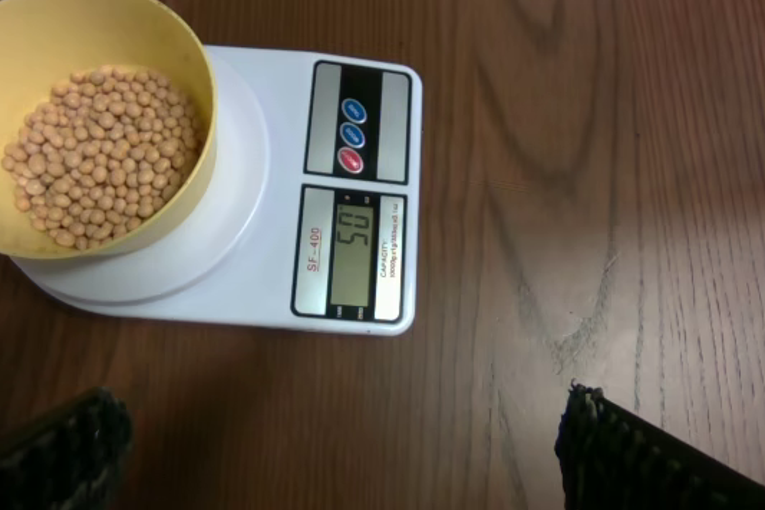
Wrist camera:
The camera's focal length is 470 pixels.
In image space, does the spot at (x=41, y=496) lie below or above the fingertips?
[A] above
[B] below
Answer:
[B] below
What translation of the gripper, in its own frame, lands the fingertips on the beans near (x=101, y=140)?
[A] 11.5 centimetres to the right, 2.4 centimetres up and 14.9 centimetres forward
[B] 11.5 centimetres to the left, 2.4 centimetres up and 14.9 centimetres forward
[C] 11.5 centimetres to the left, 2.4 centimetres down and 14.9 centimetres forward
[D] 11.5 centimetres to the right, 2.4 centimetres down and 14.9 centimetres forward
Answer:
[B] 11.5 centimetres to the left, 2.4 centimetres up and 14.9 centimetres forward
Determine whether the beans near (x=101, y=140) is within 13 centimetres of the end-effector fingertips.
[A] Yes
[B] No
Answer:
[B] No
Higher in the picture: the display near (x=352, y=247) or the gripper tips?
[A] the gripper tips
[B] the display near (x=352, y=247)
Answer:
[B] the display near (x=352, y=247)
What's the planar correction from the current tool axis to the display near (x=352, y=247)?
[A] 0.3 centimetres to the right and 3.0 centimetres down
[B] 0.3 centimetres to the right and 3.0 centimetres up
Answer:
[A] 0.3 centimetres to the right and 3.0 centimetres down
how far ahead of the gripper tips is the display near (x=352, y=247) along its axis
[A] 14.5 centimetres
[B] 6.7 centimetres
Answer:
[A] 14.5 centimetres
